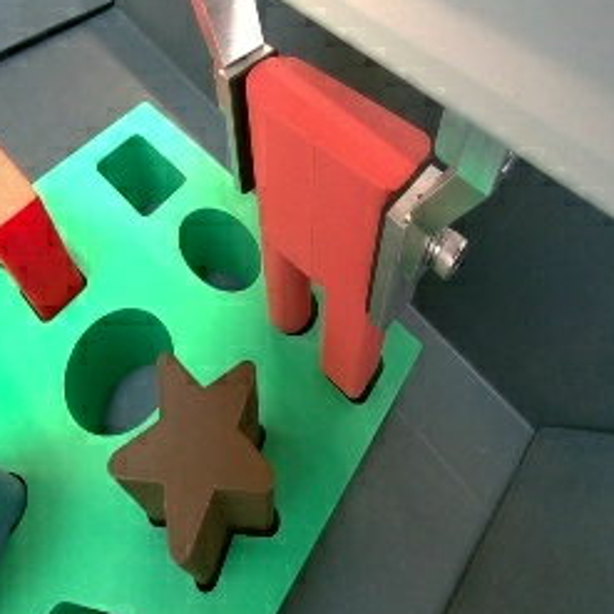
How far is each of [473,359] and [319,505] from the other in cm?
14.4

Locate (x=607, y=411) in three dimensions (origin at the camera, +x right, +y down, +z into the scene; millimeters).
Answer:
(166, 43, 216)

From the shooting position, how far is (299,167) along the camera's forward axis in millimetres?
125

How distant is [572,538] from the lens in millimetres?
189

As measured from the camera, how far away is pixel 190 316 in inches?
8.09

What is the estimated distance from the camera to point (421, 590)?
0.677 ft

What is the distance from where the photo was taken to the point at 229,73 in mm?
130

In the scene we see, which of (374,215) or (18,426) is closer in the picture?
(374,215)

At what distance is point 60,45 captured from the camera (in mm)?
376

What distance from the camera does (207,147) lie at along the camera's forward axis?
333 mm

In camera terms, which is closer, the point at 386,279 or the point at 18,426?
the point at 386,279

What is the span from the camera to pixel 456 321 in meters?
0.262

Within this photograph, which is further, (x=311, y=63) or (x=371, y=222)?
(x=311, y=63)

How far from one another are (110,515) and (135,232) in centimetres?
11.9

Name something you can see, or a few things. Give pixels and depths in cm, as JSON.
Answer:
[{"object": "brighter red block", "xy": [33, 254], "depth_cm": 17.7}]

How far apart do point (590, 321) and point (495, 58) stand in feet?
0.622

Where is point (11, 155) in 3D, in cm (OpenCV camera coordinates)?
(-24.5, -9.4, 31.2)

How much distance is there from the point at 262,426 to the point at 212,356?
3.8 centimetres
